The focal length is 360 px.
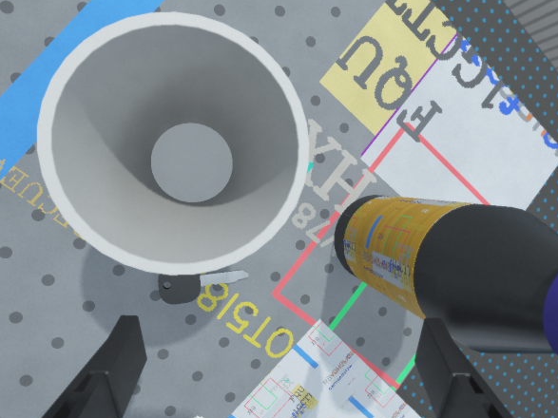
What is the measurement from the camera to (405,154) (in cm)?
21.8

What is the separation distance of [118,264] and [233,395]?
0.098 m

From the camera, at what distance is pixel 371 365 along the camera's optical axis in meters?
0.225

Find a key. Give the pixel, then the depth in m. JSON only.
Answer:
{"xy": [193, 284], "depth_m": 0.195}

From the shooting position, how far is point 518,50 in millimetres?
231

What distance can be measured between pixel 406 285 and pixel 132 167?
12.0cm

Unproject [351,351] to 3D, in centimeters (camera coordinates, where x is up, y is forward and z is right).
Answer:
(-8.7, 22.1, 4.4)

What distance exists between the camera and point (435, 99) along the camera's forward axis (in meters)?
0.220

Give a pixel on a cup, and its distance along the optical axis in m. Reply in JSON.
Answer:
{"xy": [173, 143], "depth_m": 0.186}

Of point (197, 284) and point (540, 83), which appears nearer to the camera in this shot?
point (197, 284)

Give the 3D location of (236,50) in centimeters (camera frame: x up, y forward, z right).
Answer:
(4.3, 9.9, -1.2)

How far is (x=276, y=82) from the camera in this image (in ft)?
0.323

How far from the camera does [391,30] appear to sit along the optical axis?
21.0 cm

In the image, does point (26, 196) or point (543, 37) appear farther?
point (543, 37)

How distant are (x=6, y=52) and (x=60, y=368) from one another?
15.5cm

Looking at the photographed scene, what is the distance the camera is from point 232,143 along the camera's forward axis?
7.13 inches

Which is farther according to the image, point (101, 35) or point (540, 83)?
point (540, 83)

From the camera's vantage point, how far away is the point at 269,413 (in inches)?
8.38

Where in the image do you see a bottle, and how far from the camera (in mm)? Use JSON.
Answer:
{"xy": [474, 273], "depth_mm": 110}

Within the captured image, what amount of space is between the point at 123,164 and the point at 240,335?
0.116 meters
